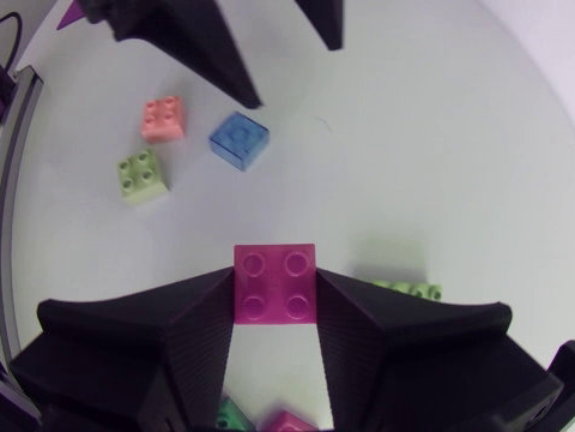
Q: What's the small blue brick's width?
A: Looks like 3.5 centimeters.
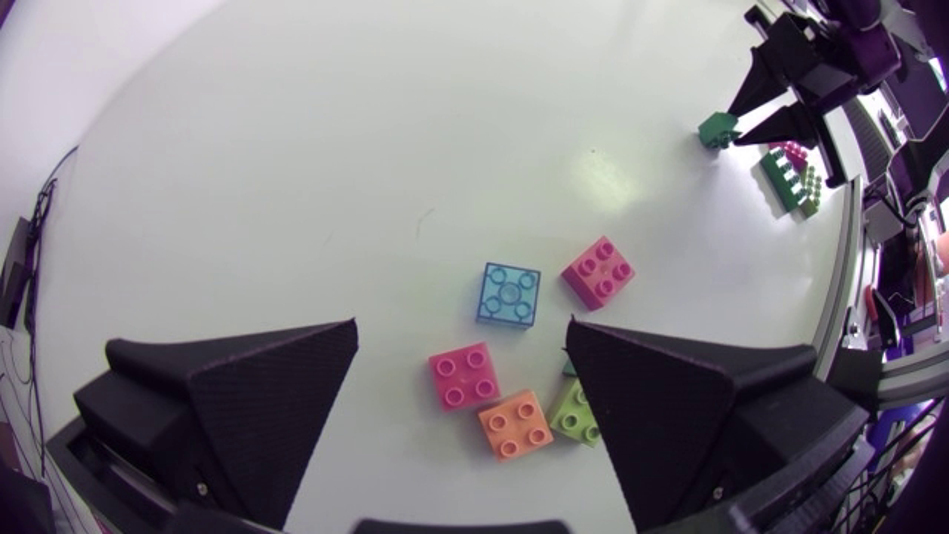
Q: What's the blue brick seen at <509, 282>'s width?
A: Looks like 3.1 centimeters.
